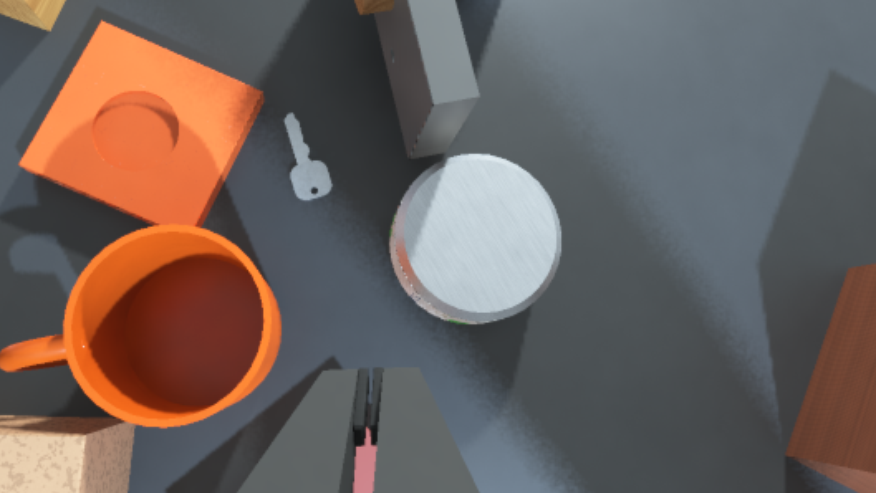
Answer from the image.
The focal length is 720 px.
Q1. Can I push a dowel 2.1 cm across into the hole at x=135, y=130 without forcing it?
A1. Yes.

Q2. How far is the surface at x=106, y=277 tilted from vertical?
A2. 0°.

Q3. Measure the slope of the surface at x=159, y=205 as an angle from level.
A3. 0°.

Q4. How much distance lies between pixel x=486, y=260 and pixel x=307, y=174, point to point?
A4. 10.6 cm.

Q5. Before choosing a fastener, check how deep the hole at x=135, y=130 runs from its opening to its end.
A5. 0.4 cm.

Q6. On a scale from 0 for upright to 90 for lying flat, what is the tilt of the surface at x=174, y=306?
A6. 90°.

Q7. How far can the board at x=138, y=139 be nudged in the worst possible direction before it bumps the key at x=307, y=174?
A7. 1.5 cm.

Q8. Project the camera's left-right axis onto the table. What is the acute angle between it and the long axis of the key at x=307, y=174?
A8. 71°.

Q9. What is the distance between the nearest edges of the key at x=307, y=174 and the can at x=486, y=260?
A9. 3.6 cm.

